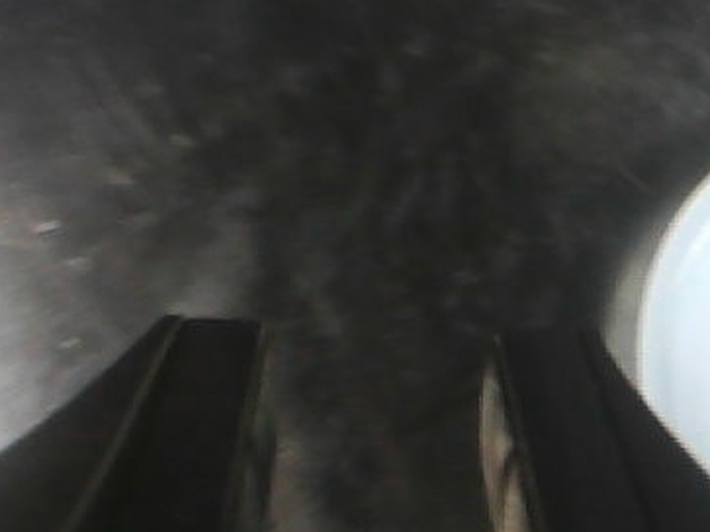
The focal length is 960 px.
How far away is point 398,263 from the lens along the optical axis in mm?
323

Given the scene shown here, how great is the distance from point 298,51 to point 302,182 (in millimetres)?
49

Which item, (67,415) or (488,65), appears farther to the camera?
(488,65)

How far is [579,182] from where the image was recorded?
12.98 inches

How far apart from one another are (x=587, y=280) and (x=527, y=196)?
0.04 meters

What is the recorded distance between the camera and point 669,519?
0.08 meters

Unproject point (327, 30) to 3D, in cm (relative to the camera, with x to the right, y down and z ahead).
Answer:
(-1.0, -8.4, 33.8)

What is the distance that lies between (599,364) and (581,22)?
263 mm

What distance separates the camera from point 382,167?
329 millimetres

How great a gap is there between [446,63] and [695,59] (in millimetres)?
90

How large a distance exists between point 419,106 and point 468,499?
13.1cm

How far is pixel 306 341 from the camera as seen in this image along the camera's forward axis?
0.32 meters

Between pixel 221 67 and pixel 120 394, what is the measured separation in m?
0.25

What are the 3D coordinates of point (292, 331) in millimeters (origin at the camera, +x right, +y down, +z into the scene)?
(-21, 21, 317)

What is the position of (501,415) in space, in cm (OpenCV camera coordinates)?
(1.5, 1.5, 10.2)

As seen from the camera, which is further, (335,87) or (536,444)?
(335,87)

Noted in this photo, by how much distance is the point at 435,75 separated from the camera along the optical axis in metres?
0.34

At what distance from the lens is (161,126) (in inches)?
12.98

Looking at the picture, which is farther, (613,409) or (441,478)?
(441,478)

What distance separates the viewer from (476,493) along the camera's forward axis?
12.18 inches

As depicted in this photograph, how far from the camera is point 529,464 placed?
3.62 inches
